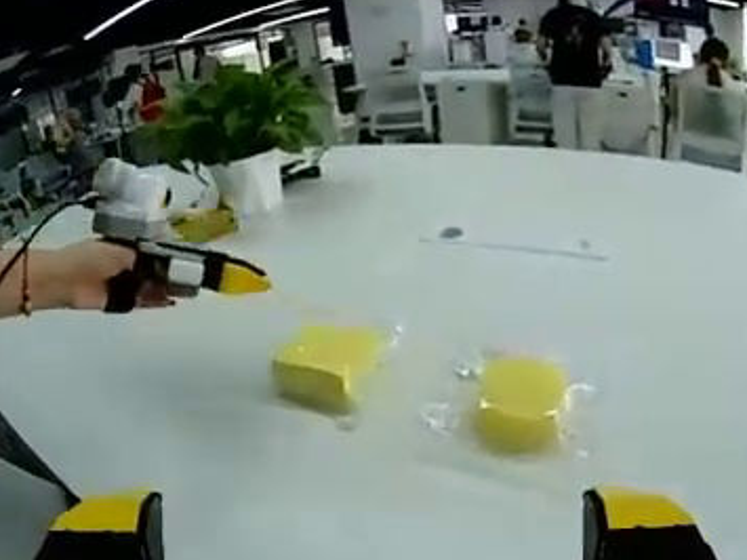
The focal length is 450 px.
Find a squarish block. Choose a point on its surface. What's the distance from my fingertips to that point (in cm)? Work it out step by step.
Where the fingertips would meet: pixel (408, 484), depth ~ 12.8 cm
Squarish block: pixel (329, 365), depth ~ 40.2 cm
Forward = object depth - fingertip depth = 40.2 - 12.8 = 27.4 cm
Right of the fingertips ~ -5.0 cm
Down from the fingertips ~ 0.1 cm
Total distance = sqrt(forward**2 + right**2 + down**2) = sqrt(27.4**2 + (-5.0)**2 + 0.1**2) = 27.9 cm
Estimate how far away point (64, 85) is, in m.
4.410
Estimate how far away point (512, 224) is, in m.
0.698
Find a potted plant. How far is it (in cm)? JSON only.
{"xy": [238, 116], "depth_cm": 75.3}
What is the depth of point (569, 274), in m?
0.548
